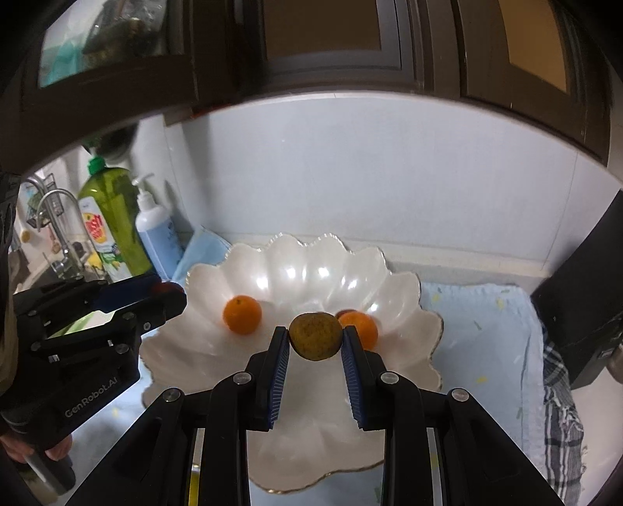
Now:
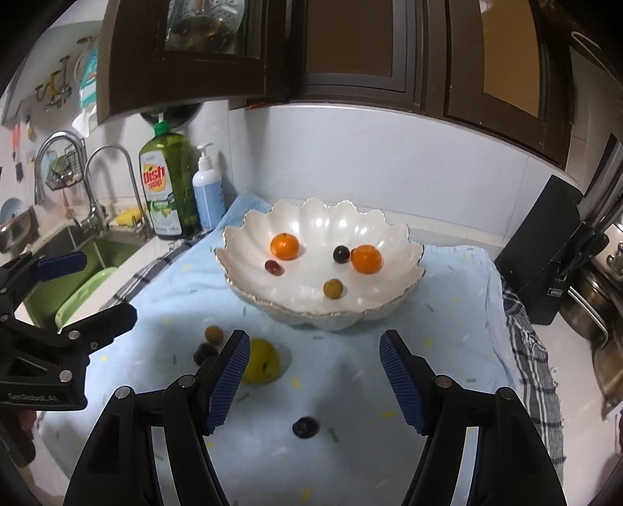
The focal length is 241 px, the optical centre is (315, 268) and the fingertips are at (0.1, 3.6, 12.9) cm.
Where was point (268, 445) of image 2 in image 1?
out of view
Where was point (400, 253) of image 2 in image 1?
[406, 325]
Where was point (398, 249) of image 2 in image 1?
[404, 318]
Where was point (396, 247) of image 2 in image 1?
[401, 313]
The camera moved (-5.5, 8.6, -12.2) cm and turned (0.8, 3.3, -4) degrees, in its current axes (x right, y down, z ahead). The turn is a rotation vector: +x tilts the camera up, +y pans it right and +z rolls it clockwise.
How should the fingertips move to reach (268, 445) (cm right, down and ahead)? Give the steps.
Same point in image 1: out of view, so can't triangulate
Estimated depth: about 16.6 cm
Right of the camera: about -4.1 cm
Down from the camera: about 15.6 cm
From the fingertips = (right, down, depth) - fingertips = (-4.1, 15.6, 16.6) - (0.1, 3.6, 12.9) = (-4.2, 12.0, 3.7) cm
Between the fingers? no
